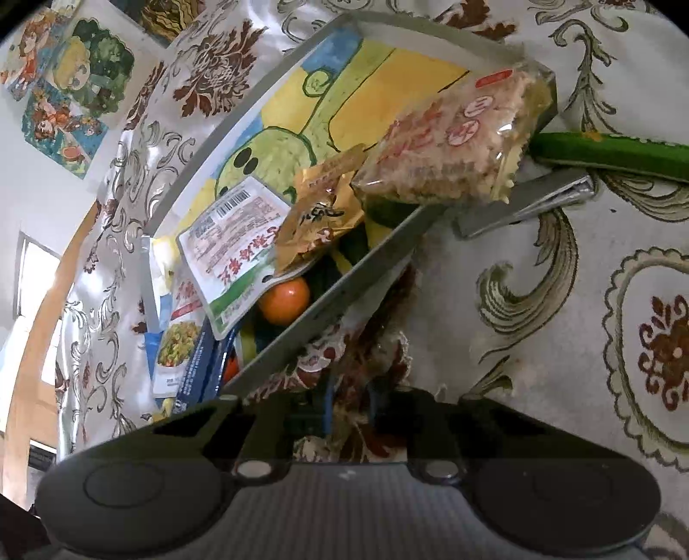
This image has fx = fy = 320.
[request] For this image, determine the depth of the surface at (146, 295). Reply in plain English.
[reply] In camera coordinates, the surface at (146, 295) has a depth of 29.4cm.
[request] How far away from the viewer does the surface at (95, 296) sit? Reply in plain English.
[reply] Measured from the camera, the surface at (95, 296) is 41.3cm away.
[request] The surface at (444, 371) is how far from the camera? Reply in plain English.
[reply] Relative to the camera, the surface at (444, 371) sits at a depth of 13.6cm.
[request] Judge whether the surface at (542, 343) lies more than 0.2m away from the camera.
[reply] No.
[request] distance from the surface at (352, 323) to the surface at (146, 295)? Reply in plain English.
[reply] The segment joining the surface at (352, 323) and the surface at (146, 295) has a length of 24.7cm.
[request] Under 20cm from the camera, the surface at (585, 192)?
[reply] Yes.
